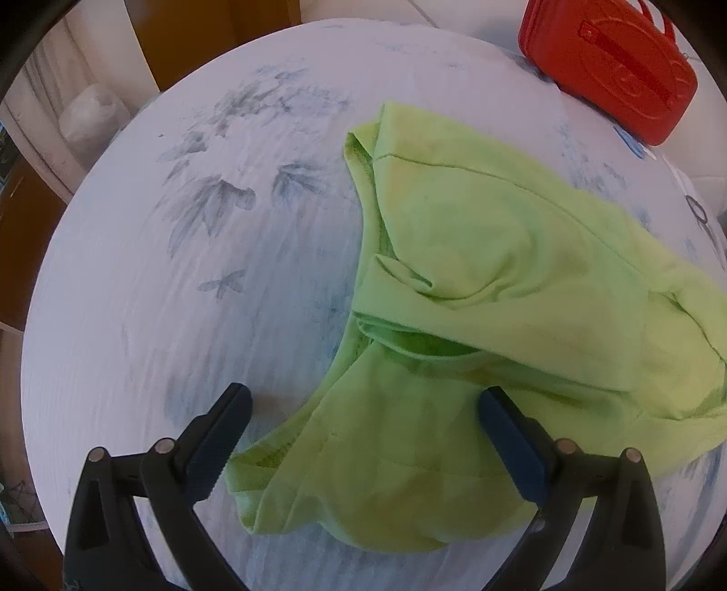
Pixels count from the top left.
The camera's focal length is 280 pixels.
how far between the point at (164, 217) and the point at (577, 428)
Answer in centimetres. The distance is about 27.0 cm.
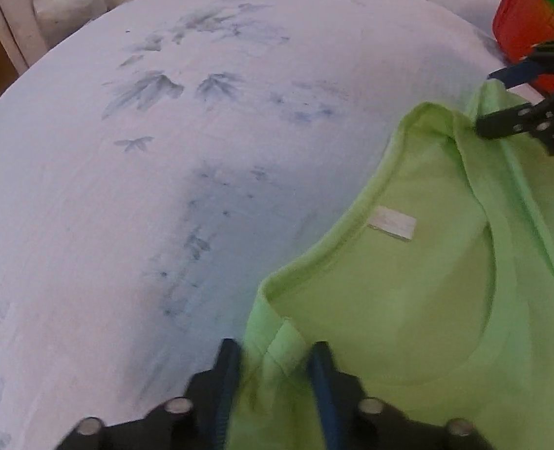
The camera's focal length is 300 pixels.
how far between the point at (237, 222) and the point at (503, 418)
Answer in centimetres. The distance is about 18.4 cm.
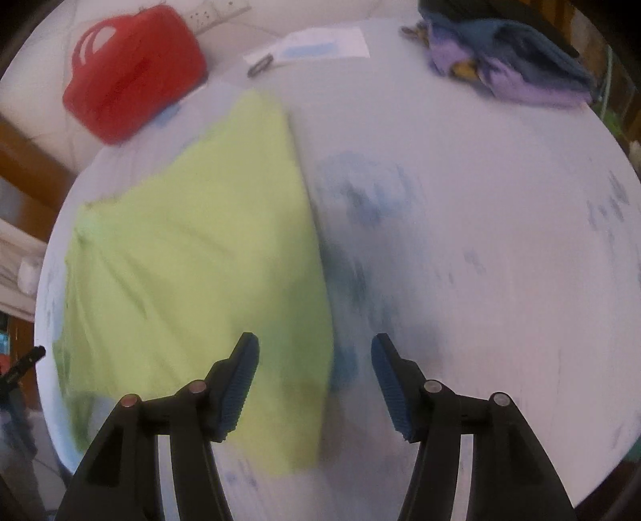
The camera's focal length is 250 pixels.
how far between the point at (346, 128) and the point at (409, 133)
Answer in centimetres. The distance is about 6.7 cm.
